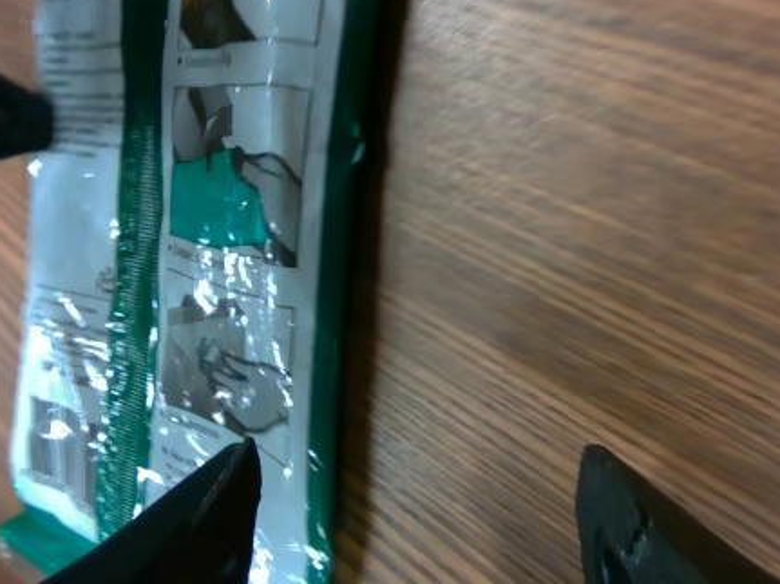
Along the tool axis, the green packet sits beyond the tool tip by eight centimetres.
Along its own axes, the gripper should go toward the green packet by five centimetres to the left and six centimetres up.
